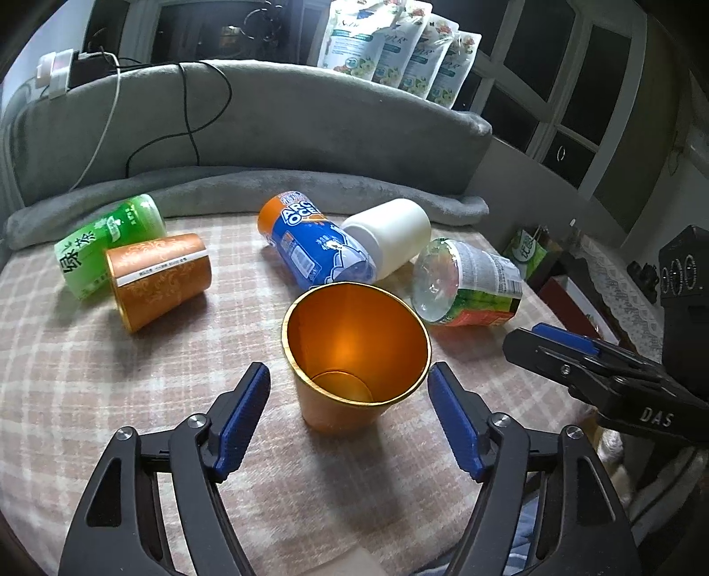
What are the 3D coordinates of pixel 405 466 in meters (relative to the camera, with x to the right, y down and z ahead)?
(0.039, 0.119, 0.159)

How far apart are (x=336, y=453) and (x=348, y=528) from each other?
5.3 centimetres

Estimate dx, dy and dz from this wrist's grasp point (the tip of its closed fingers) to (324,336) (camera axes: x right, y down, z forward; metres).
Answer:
(-0.014, -0.010, 0.029)

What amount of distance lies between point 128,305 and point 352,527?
0.203m

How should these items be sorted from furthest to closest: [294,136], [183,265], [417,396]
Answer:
1. [294,136]
2. [417,396]
3. [183,265]

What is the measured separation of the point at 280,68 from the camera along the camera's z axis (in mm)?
240

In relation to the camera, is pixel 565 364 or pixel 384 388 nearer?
pixel 565 364

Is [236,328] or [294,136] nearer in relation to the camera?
[236,328]

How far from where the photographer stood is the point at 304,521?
0.119 m

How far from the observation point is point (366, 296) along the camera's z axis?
5.95 inches

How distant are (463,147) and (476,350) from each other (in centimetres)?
36.4

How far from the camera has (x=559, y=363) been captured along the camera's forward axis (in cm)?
9.4

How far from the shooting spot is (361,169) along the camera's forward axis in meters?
0.387

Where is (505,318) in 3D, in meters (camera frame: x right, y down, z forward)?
(0.162, 0.025, 0.250)

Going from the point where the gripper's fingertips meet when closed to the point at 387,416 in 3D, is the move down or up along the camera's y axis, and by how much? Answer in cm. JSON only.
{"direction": "down", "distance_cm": 5.4}

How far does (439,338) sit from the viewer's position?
0.255 m

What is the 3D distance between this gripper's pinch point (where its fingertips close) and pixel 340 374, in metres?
0.054

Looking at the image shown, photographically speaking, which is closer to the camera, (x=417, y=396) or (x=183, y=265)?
(x=183, y=265)

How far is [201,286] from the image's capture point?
200 millimetres

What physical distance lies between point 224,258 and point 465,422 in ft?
0.855

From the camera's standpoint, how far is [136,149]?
23.0 cm

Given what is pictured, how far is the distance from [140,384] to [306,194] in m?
0.291

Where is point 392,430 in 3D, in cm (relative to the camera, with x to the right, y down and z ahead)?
(3.1, 9.8, 17.8)

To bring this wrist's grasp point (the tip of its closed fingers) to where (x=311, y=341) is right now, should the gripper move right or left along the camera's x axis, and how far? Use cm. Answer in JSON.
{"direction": "left", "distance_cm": 2.2}

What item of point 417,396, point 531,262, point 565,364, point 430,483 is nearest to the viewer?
point 565,364

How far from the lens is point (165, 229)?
0.215 metres

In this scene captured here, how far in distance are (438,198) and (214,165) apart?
1.134 feet
